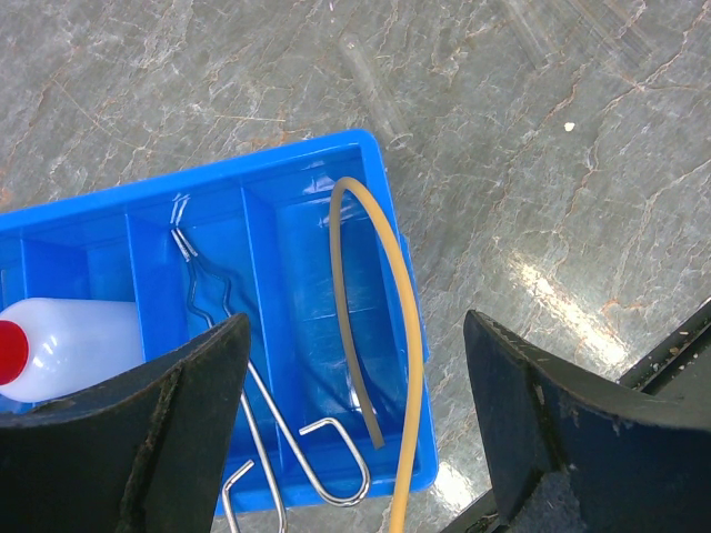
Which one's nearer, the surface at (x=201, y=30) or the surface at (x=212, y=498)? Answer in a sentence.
For the surface at (x=201, y=30) versus the surface at (x=212, y=498), closer to the camera is the surface at (x=212, y=498).
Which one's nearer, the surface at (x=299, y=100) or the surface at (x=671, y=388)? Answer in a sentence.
For the surface at (x=299, y=100) versus the surface at (x=671, y=388), closer to the camera is the surface at (x=671, y=388).
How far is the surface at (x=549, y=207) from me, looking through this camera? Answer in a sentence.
The surface at (x=549, y=207) is at a depth of 12.2in.
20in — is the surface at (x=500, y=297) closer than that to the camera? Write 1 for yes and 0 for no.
1
